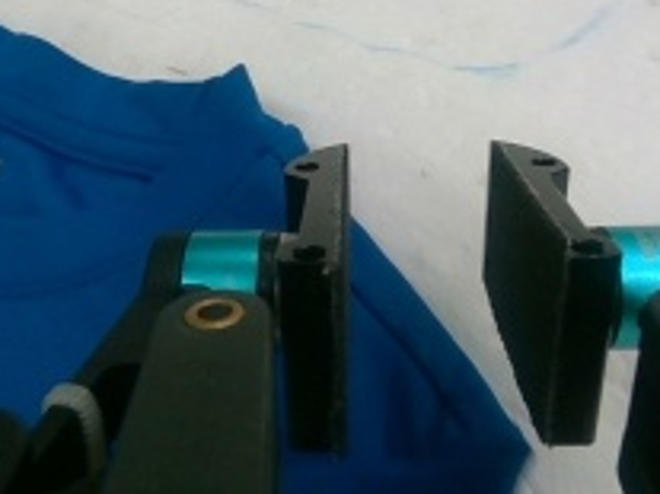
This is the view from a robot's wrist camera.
Operator: Measure the surface at x=141, y=336 to the surface at x=502, y=390, straight line. (Unit: millimetres) Leave out the unit.
Robot: 71
Operator: Is the surface at x=626, y=58 set back farther from the camera than the surface at x=425, y=390? (Y/N)
Robot: Y
Operator: I'd like to know the distance between the surface at x=495, y=109 and the surface at x=62, y=425. (Unit: millimetres) Leave out the unit.
Robot: 113
Operator: Measure how far the surface at x=534, y=186 and the surface at x=425, y=390 are from each other. (Unit: millimetres) Leave out the unit.
Robot: 46
Operator: Which one is more distant from the lens: the surface at x=62, y=425 or the surface at x=502, y=390?
Robot: surface at x=502, y=390
Operator: Which is the more distant of the surface at x=141, y=336 and the surface at x=495, y=109?
Robot: surface at x=495, y=109
Operator: How far away from the viewer does the surface at x=534, y=186 sit, in millimetres? Leave out the unit.
Robot: 95
